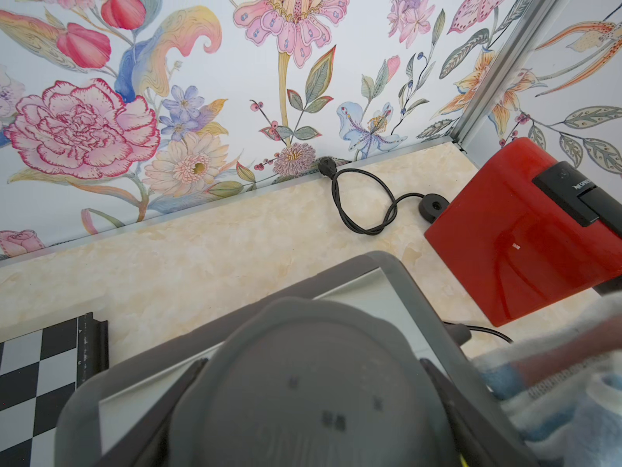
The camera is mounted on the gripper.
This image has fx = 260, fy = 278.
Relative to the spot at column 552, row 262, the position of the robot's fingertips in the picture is lower.
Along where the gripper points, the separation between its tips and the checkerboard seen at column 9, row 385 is 117 millimeters.
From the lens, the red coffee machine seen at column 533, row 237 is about 334 millimeters away.
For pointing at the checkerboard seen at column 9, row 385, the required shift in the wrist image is down.
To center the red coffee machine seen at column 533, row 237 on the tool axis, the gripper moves 281 millimeters to the right and 73 millimeters down.
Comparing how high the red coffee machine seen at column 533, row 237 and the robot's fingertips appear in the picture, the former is higher.
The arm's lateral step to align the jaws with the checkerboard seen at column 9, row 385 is 327 millimeters to the left.
